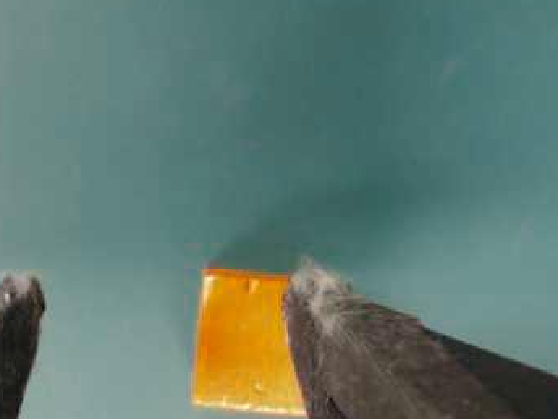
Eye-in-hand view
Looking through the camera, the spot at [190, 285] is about 22.2 cm away.
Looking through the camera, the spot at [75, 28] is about 21.6 cm away.
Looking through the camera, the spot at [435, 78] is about 21.7 cm away.
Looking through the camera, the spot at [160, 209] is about 22.1 cm away.
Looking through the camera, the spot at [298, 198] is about 22.0 cm away.
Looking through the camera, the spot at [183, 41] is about 21.6 cm away.
